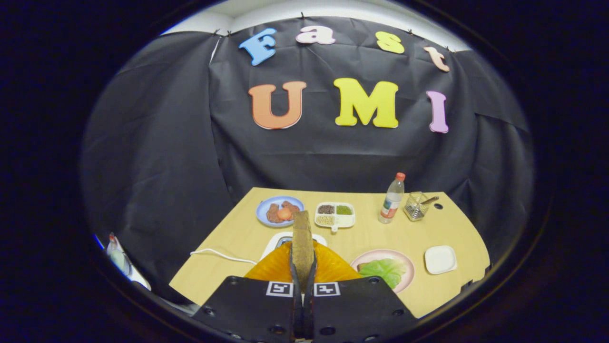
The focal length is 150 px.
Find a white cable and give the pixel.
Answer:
(224, 256)

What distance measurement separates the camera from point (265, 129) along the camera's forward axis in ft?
2.61

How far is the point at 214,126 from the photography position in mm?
741

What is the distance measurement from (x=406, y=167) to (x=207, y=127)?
3.988 feet

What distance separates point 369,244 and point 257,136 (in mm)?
800

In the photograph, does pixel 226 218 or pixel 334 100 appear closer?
pixel 226 218

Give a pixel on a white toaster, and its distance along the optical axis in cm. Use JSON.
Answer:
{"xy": [280, 238], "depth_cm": 28.8}

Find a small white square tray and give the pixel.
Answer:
(440,259)

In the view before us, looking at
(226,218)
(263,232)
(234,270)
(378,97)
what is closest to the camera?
(234,270)

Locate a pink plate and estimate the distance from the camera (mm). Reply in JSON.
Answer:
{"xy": [406, 260], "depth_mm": 313}

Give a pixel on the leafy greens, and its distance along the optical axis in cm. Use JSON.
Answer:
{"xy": [385, 271], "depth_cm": 29.2}

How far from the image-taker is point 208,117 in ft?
2.24

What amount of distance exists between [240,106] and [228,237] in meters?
0.76

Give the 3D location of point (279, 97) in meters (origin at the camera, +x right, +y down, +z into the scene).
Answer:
(-0.158, -0.485, 0.725)

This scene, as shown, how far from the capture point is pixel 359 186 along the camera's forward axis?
88.4 centimetres

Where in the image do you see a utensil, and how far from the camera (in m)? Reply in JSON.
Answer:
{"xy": [416, 206], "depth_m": 0.505}

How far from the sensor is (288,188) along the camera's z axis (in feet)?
2.96

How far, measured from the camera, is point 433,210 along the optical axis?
55.8 centimetres

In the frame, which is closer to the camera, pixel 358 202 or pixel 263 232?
pixel 263 232

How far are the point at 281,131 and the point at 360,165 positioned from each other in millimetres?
489

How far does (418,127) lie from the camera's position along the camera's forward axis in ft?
2.27

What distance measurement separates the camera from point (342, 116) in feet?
2.46

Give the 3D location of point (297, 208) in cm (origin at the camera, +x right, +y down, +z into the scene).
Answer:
(-4.8, 15.7, 60.9)
